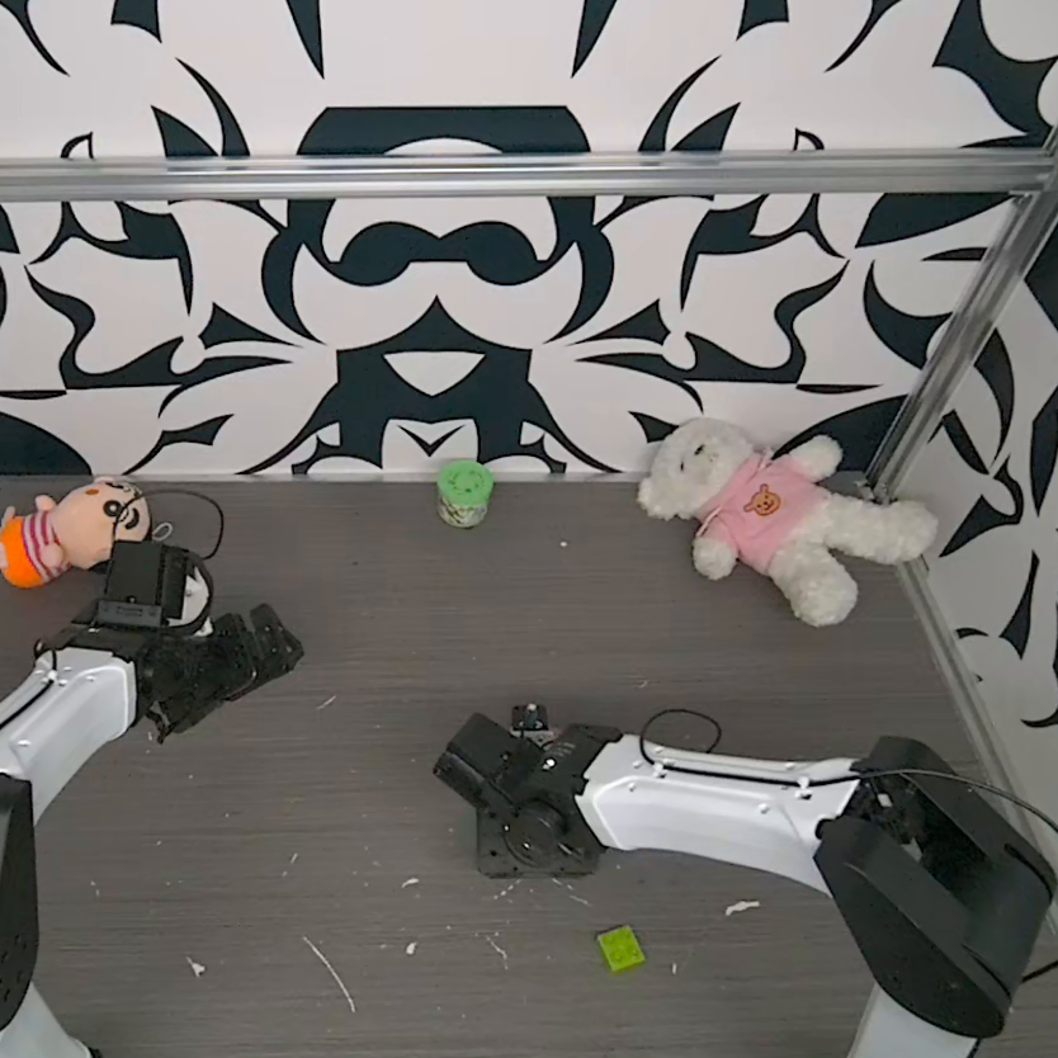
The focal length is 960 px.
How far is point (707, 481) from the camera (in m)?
1.118
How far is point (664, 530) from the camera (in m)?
1.167
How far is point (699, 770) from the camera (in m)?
0.582
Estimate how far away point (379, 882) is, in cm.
90.3
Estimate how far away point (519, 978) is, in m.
0.851
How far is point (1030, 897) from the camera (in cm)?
49.3
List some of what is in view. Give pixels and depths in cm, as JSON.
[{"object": "green lidded plastic jar", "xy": [464, 485], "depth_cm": 115.5}, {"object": "white teddy bear pink shirt", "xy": [769, 514], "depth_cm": 108.9}]
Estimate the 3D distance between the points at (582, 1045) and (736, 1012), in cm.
14.1
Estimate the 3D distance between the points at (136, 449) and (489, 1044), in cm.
81.1
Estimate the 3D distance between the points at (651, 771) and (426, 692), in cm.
44.1
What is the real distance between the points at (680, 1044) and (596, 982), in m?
0.082
